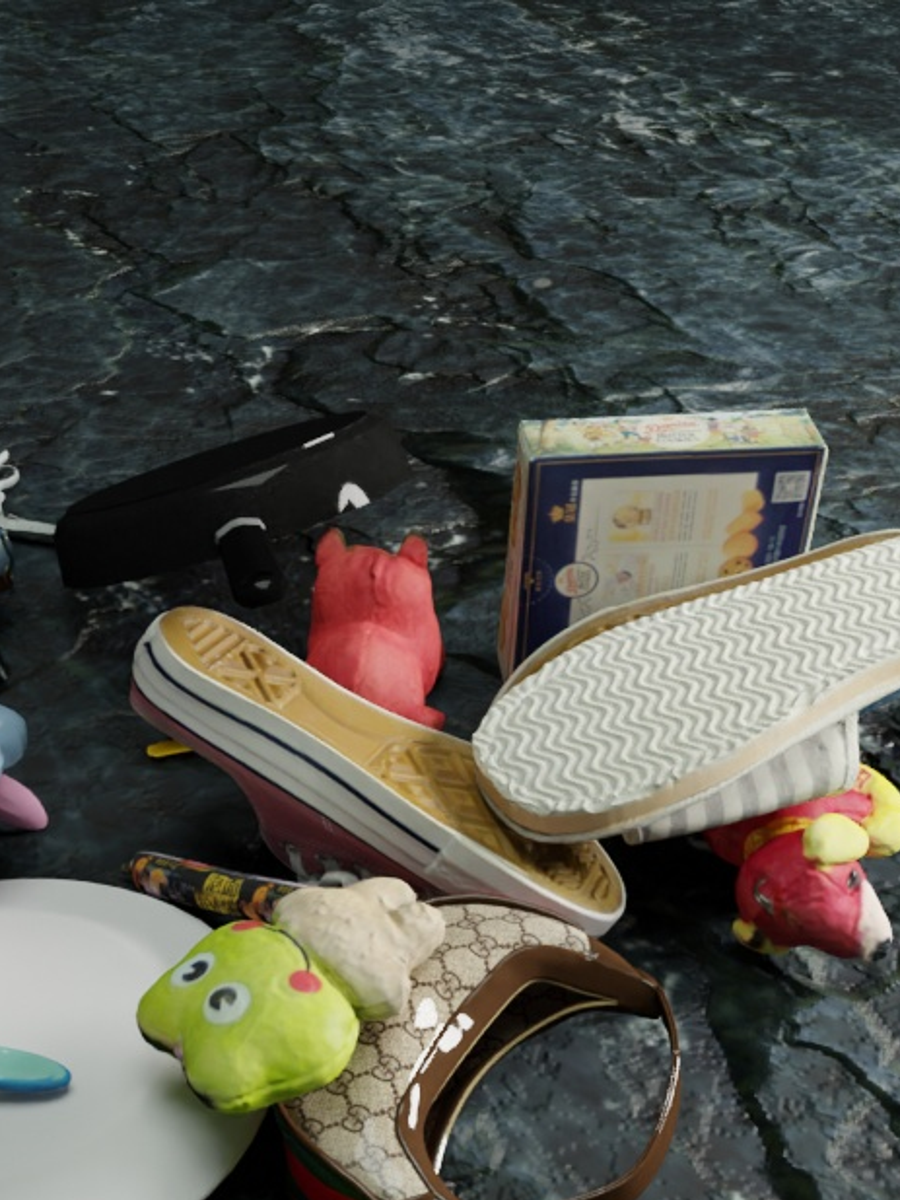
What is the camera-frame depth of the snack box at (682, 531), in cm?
90.5
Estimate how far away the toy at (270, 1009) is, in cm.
65.6
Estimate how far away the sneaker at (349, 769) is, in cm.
79.1
